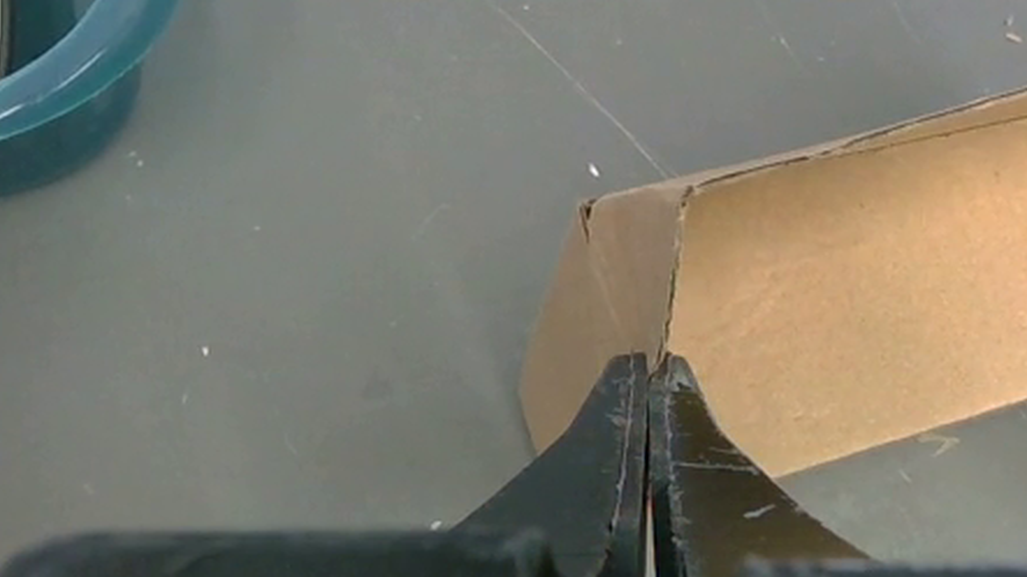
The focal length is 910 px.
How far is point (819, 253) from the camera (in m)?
0.182
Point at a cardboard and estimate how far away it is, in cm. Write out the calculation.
Position in the image: (882, 286)
Edge pixels: (926, 119), (1001, 404)
Size in pixels = sqrt((1001 - 926)^2 + (404 - 119)^2) = 295 px
True size: about 6.2 cm
Distance from the camera = focal length * true size / size in pixels = 910 * 6.2 / 295 = 19.1 cm
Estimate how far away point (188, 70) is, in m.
0.374
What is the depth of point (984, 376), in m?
0.180
